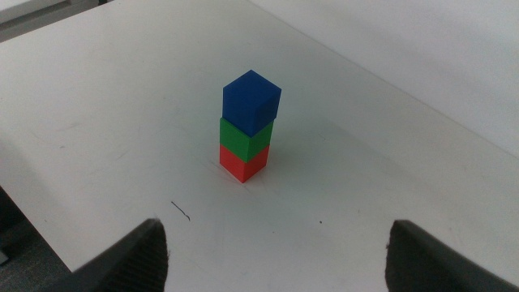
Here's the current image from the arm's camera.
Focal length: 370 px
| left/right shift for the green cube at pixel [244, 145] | left by 2.7 centimetres |
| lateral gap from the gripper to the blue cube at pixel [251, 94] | left by 1.7 centimetres |
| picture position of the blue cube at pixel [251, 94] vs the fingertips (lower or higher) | higher |
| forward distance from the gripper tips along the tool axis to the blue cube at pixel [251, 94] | 31.0 centimetres |
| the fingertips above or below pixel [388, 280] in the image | above |
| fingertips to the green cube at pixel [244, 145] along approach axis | 33.6 centimetres |
